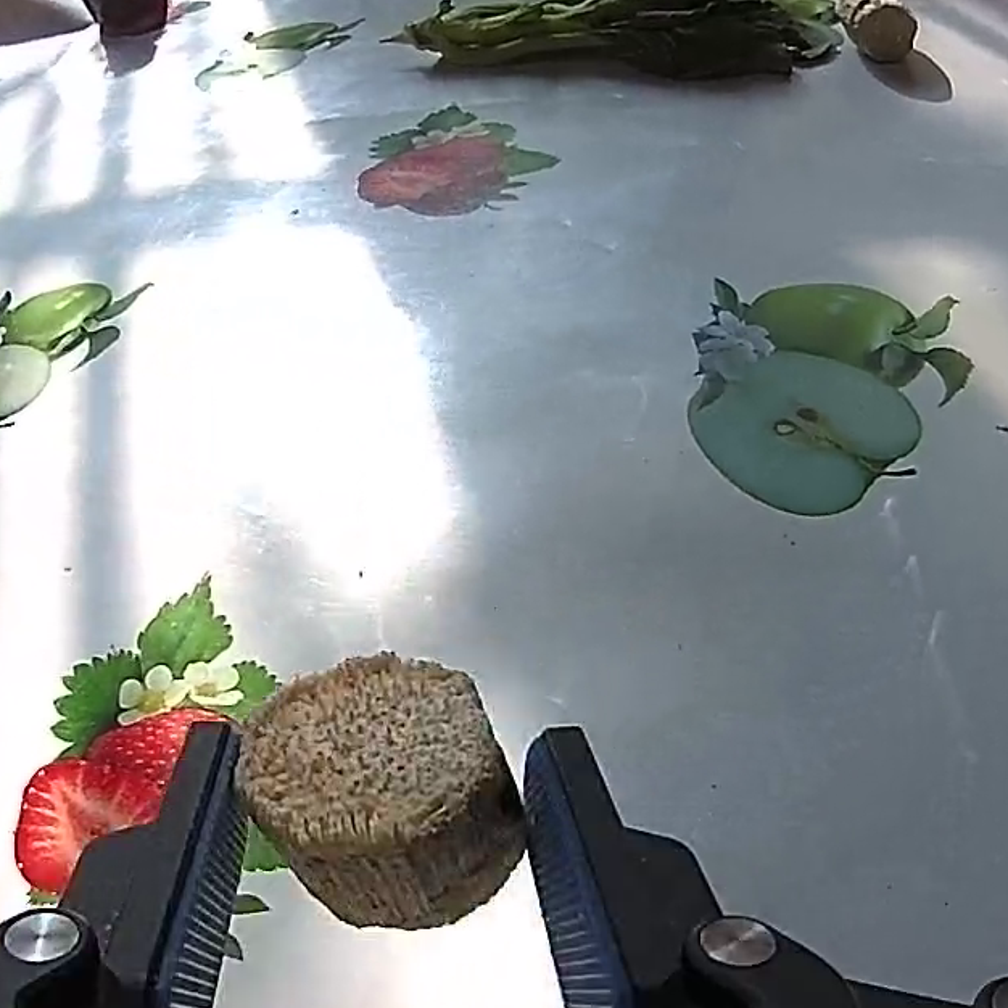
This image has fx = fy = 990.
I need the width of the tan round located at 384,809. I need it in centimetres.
2.8 cm

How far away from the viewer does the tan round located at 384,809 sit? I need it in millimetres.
105 mm

